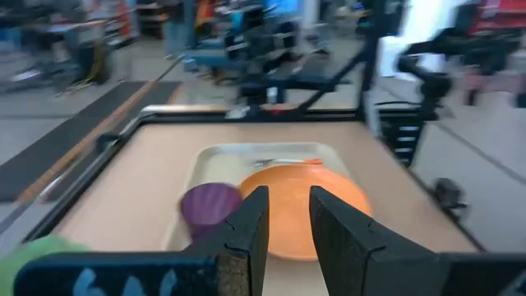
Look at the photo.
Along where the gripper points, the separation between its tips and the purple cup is twenty-five centimetres.
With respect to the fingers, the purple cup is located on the left.
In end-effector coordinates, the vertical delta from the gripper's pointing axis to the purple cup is fifteen centimetres down.
